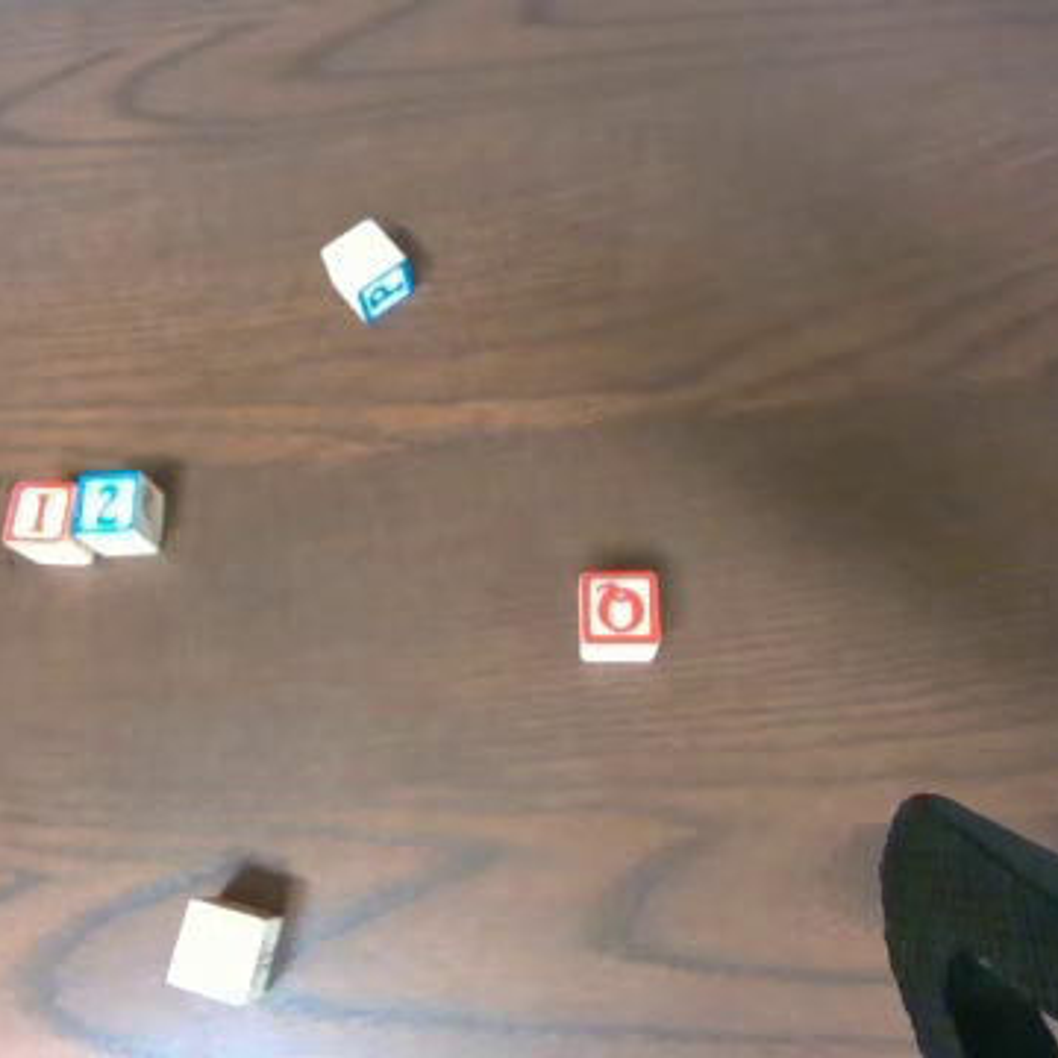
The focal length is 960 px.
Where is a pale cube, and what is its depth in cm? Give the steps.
Location: (365, 263)
Endpoints: (345, 236), (393, 303)
Apparent span = √((393 - 345)² + (303 - 236)²) = 82 px
True span ≈ 3.9 cm
Distance from the camera = focal length × true span / apparent span = 960 × 3.9 / 82 = 45.7 cm
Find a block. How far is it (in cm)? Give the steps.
Location: (227, 936)
Endpoints: (180, 939), (271, 964)
Apparent span = √((271 - 180)² + (964 - 939)²) = 94 px
True span ≈ 3.5 cm
Distance from the camera = focal length × true span / apparent span = 960 × 3.5 / 94 = 35.7 cm
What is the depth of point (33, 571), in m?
0.456
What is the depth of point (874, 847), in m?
0.360
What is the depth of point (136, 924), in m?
0.393
